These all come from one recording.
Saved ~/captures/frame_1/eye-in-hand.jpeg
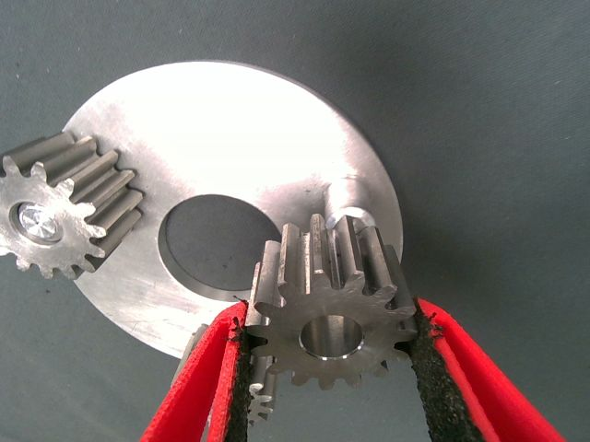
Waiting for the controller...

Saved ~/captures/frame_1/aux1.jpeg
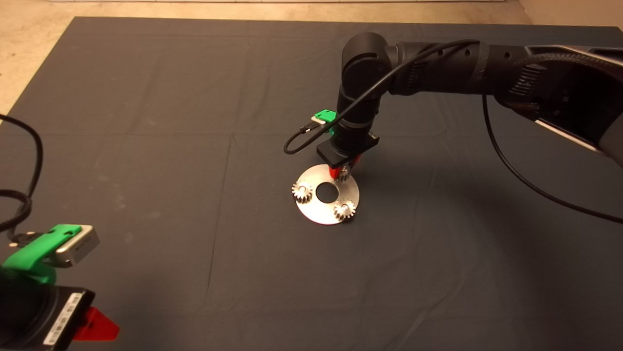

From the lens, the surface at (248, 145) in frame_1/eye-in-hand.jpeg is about 11.8 centimetres away.
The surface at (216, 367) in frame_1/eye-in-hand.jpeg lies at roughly 7.9 centimetres from the camera.
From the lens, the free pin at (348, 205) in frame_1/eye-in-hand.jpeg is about 10.1 centimetres away.
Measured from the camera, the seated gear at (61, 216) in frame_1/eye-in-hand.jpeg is 10.3 centimetres away.
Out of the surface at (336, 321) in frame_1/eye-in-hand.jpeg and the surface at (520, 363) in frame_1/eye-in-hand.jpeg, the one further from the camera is the surface at (520, 363) in frame_1/eye-in-hand.jpeg.
